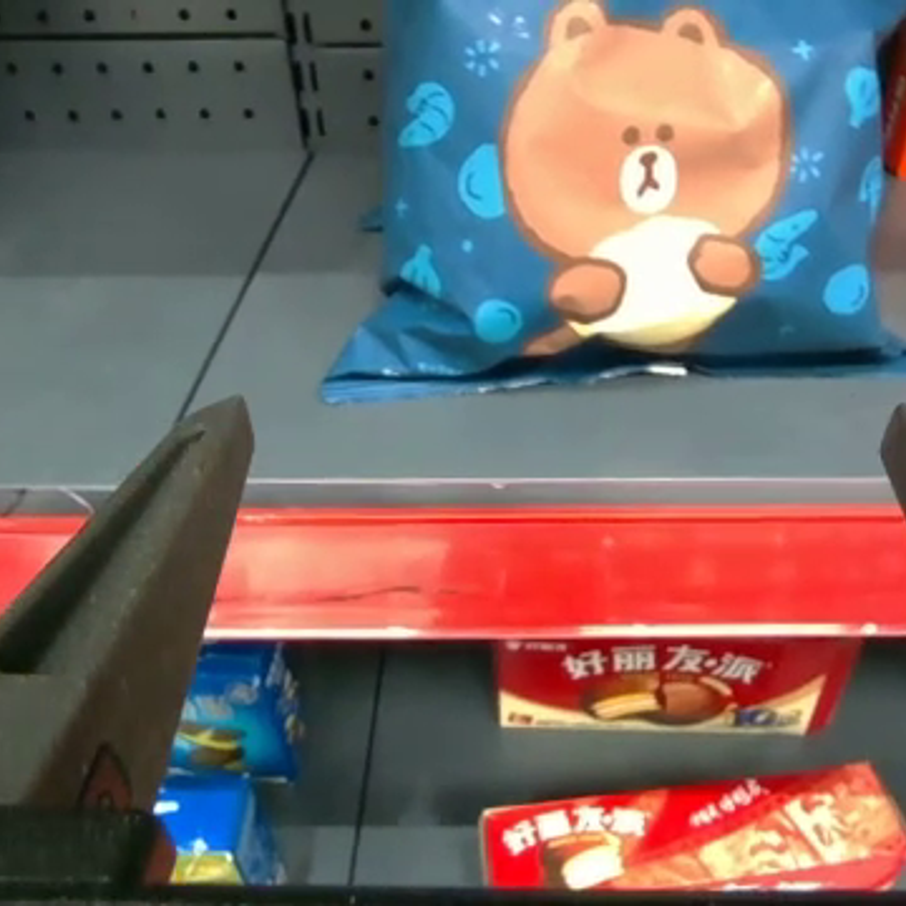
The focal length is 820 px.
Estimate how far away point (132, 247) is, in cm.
37.7
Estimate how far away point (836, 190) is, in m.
0.265
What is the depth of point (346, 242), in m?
0.384
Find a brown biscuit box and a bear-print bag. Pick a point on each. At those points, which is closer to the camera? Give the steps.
Brown biscuit box: pixel (632, 683), depth ≈ 63.6 cm
Bear-print bag: pixel (632, 139), depth ≈ 25.0 cm
Compare the depths: 25.0 < 63.6
Closer to the camera: bear-print bag
